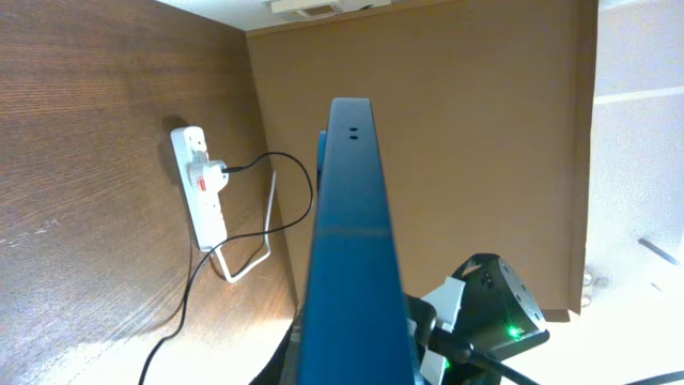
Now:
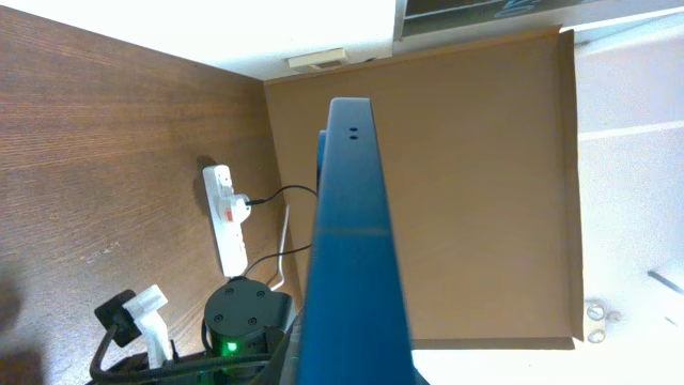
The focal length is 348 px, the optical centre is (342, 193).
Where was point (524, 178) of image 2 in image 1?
[531, 144]
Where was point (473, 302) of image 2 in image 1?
hidden
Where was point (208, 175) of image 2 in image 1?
[177, 139]
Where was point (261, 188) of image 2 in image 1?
[242, 153]
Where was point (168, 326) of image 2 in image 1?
[131, 312]
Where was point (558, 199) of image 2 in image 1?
[566, 168]
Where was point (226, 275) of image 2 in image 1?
[202, 250]
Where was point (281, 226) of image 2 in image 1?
[267, 194]
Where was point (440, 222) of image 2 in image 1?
[438, 192]
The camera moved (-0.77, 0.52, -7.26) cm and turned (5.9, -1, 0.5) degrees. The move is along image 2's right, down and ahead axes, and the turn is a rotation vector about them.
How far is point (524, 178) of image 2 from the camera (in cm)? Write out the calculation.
Match in image 1: (531, 144)
Lens distortion: small
With the camera's turn undone = (531, 144) rotated by (-5.9, 1, -0.5) degrees = (537, 178)
Parallax in x = 537 - 524 = 13 px
Pixels from centre = 537 - 342 = 195 px
Depth = (focal length * move right - pixels from centre * move ahead) / parallax = (348 * (-0.77) - 195 * (-7.26)) / 13 = (-267.96 - (-1415.7)) / 13 = 1147.74 / 13 = 88.3 cm
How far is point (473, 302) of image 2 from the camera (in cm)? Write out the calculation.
Match in image 1: hidden, so can't triangulate
Depth by eye: about 98.7 cm
